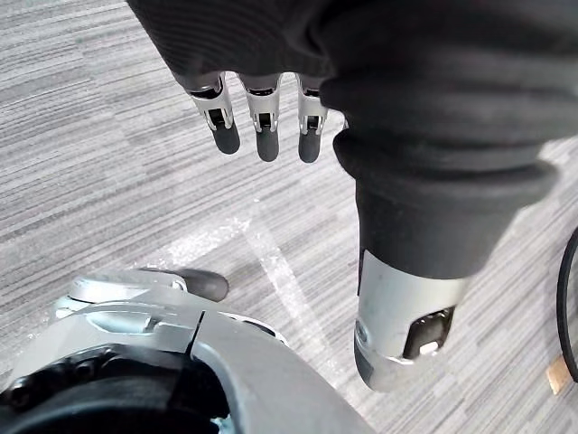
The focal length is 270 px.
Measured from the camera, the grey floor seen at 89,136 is 48 centimeters away.
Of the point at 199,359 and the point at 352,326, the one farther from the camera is the point at 352,326.
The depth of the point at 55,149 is 46 centimeters.
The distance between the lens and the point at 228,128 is 16 centimeters.
